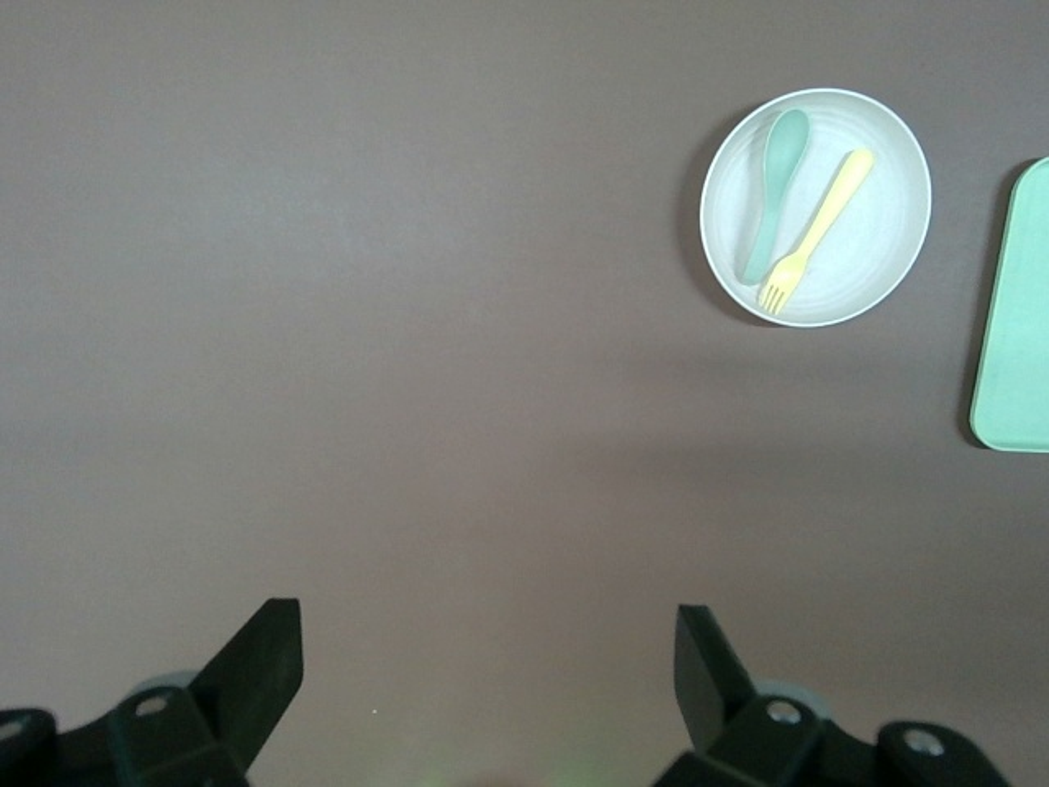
Is the width of the plate @ column 864, row 254 above 50 centimeters? True or false?
false

Give the depth of the plate @ column 864, row 254 relative to the camera. Use cm.
Along the camera's viewing axis, the plate @ column 864, row 254 is 57.1 centimeters out.

What's the z-distance of the grey-green spoon @ column 789, row 135 from the camera in cm?
Along the camera's viewing axis, the grey-green spoon @ column 789, row 135 is 53.8 centimeters out.

